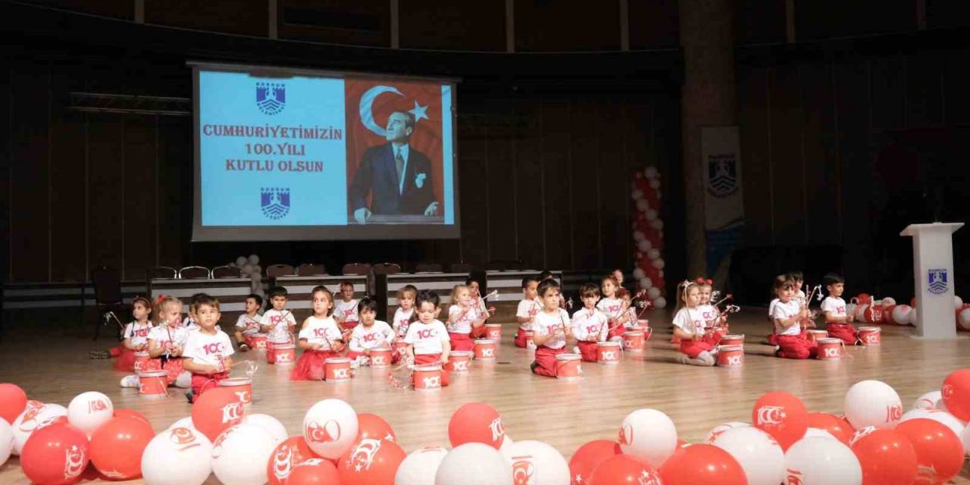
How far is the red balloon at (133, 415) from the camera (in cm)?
373.4
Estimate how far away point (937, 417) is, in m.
3.398
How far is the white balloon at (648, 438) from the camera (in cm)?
308.2
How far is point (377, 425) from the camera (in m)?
3.311
